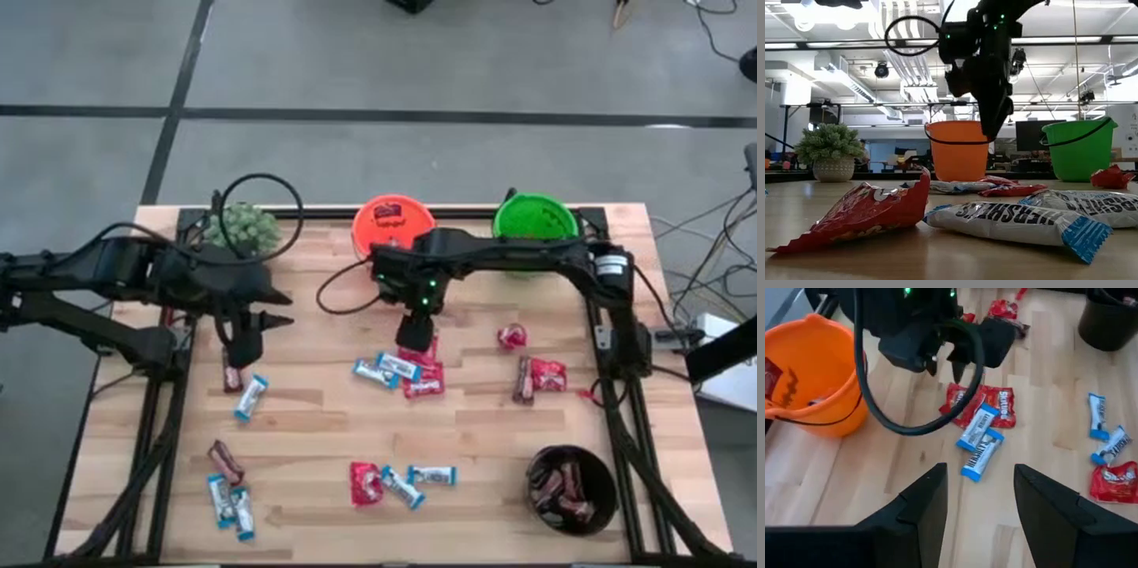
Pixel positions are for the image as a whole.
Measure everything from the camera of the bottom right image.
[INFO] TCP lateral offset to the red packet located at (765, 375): 296 mm left.
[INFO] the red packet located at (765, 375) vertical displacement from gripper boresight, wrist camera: 6 mm up.
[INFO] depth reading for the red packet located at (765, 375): 366 mm.
